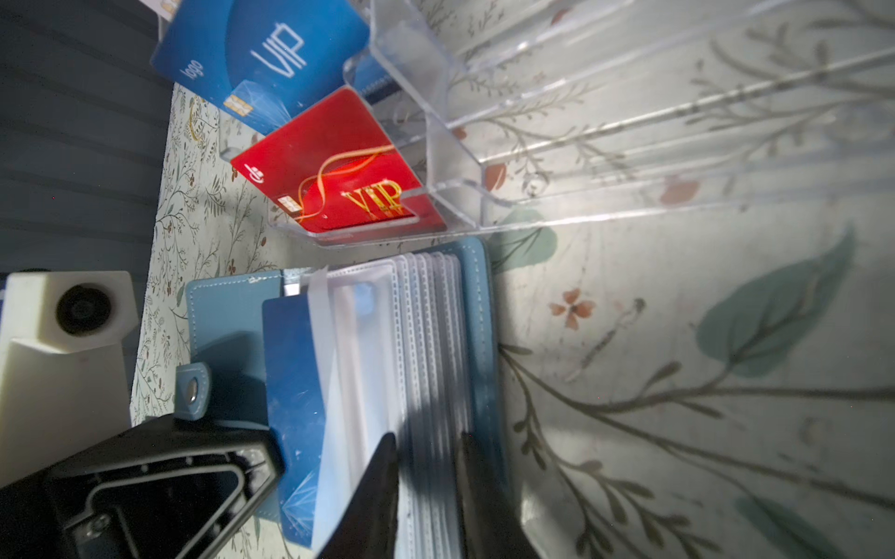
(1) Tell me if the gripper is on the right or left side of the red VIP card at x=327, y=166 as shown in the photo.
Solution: right
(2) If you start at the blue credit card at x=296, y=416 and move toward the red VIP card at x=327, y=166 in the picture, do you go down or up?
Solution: up
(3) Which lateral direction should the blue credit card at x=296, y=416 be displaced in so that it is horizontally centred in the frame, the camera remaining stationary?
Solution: right
